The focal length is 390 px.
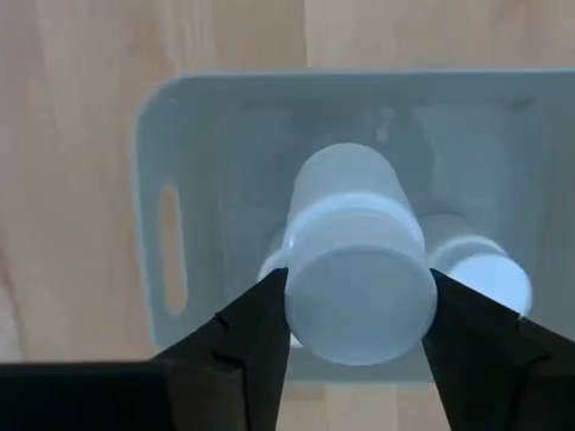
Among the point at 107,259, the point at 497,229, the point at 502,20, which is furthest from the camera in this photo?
the point at 107,259

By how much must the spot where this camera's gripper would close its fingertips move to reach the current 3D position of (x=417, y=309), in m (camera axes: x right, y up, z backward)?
(0.011, -0.002, 0.024)

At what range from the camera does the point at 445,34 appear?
0.181 meters

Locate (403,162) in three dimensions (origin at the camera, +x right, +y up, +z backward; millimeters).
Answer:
(60, 27, -196)

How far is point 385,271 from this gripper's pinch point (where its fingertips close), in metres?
0.027

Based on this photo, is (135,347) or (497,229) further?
(135,347)

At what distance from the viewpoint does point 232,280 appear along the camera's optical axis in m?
0.220

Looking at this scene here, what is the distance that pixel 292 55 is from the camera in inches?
7.44

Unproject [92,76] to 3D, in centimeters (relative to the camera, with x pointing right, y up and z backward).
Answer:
(-9.6, 6.9, -19.8)

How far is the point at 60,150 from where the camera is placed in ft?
0.685

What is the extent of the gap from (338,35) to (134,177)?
127 millimetres

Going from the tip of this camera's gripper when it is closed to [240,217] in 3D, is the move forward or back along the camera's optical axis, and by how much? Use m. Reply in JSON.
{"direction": "forward", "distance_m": 0.103}

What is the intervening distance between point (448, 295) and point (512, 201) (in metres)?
0.143

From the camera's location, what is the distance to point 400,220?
94mm

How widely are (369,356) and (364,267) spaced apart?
0.073ft

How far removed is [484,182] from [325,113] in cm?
9.0

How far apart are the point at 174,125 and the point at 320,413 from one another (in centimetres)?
19.0

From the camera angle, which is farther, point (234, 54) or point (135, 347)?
point (135, 347)

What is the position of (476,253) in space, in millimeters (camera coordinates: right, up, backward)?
(73, -15, -146)

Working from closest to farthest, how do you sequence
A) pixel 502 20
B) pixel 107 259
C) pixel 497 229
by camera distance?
pixel 502 20 < pixel 497 229 < pixel 107 259

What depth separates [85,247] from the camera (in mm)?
222

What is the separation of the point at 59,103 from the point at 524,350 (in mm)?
224

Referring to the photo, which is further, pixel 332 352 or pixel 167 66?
pixel 167 66

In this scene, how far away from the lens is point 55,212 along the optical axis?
8.57 inches

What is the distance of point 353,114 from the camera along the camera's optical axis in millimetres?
193

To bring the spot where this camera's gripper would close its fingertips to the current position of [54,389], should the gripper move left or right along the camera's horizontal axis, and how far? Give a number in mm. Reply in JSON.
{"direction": "left", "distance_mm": 39}

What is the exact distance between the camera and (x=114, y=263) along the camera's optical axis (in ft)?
0.731
